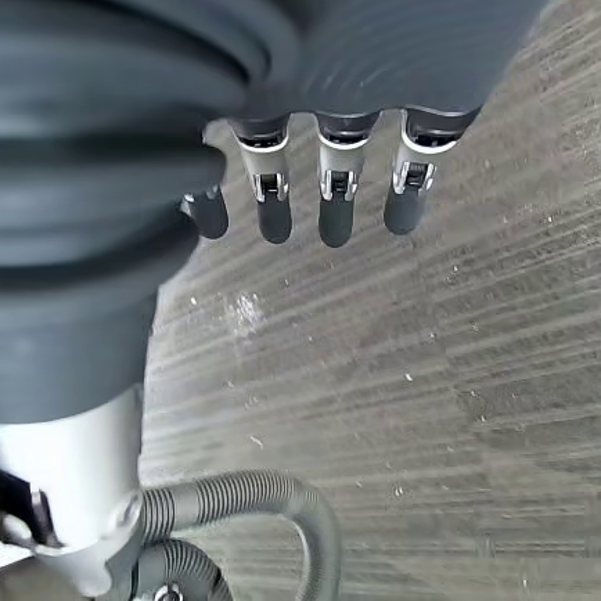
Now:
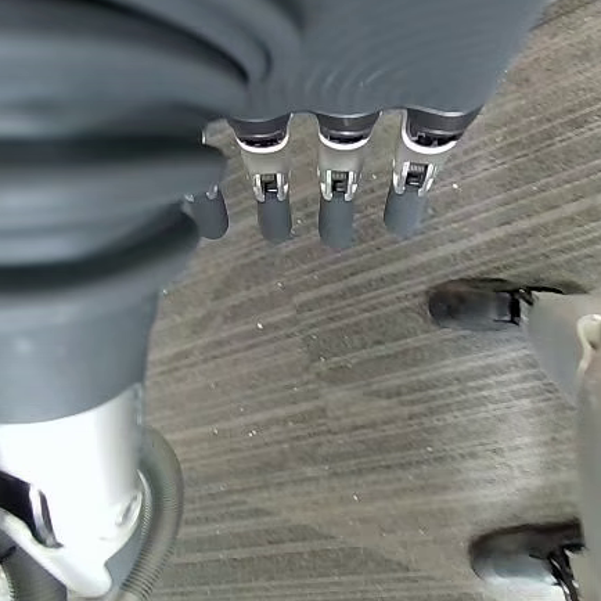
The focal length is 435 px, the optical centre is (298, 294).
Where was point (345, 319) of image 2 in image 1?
[513, 375]
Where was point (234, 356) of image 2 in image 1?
[381, 406]
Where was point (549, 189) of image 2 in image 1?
out of view
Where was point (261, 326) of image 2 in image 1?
[410, 377]
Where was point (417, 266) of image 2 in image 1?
out of view
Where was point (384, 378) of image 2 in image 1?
[564, 448]
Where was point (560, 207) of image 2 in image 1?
out of view
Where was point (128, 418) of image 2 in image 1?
on the gripper
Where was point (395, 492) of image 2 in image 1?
[579, 585]
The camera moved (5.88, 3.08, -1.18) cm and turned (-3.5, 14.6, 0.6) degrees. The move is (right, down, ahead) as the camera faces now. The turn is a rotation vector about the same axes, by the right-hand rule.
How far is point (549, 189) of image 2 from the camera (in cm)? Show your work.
In image 1: out of view, so can't triangulate
Depth by eye ≈ 55.6 cm
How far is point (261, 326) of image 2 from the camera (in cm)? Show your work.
In image 1: (410, 377)
Lens distortion: small
With the camera's turn undone = (410, 377) rotated by (3.5, -14.6, -0.6) degrees = (297, 347)
Disparity in x = 297 - 261 = 36 px
Pixels from centre = 297 - 298 = -1 px
Depth = (focal length × move right - pixels from centre × move ahead) / disparity = (435 × 5.88 - (-1) × (-1.18)) / 36 = (2557.8 - 1.18) / 36 = 2556.62 / 36 = 71.0 cm
